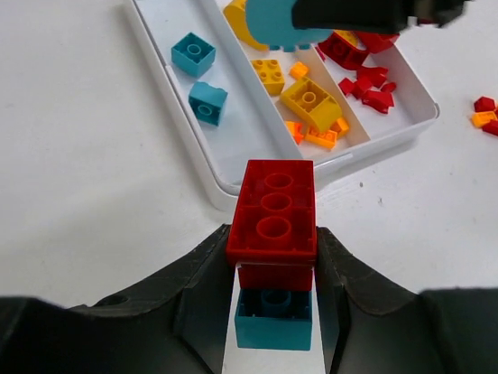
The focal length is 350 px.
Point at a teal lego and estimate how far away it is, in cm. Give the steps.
Pixel: (272, 320)
Edge pixels: (234, 318), (311, 321)
Size in pixels = sqrt((311 - 234)^2 + (321 - 318)^2) = 77 px
Real size ≈ 3.0 cm
Distance from the camera = focal length * real size / size in pixels = 350 * 3.0 / 77 = 13.6 cm
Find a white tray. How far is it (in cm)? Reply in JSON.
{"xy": [169, 4], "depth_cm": 39.0}
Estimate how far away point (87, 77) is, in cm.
33.5
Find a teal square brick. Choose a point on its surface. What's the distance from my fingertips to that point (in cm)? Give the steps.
Where the fingertips would meet: pixel (272, 233), depth ≈ 14.9 cm
Teal square brick: pixel (192, 53), depth ≈ 34.5 cm
Ahead = object depth - fingertip depth = 34.5 - 14.9 = 19.6 cm
Right of the fingertips ≈ -8.7 cm
Down from the fingertips ≈ -15.5 cm
Total distance = sqrt(ahead^2 + right^2 + down^2) = sqrt(19.6^2 + (-8.7)^2 + (-15.5)^2) = 26.5 cm
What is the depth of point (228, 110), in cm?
35.7
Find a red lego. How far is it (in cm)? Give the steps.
Pixel: (351, 58)
Edge pixels: (335, 61), (347, 41)
Size in pixels = sqrt((347 - 335)^2 + (61 - 41)^2) = 23 px
Real size ≈ 2.7 cm
Distance from the camera = focal length * real size / size in pixels = 350 * 2.7 / 23 = 41.1 cm
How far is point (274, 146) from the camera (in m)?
0.354
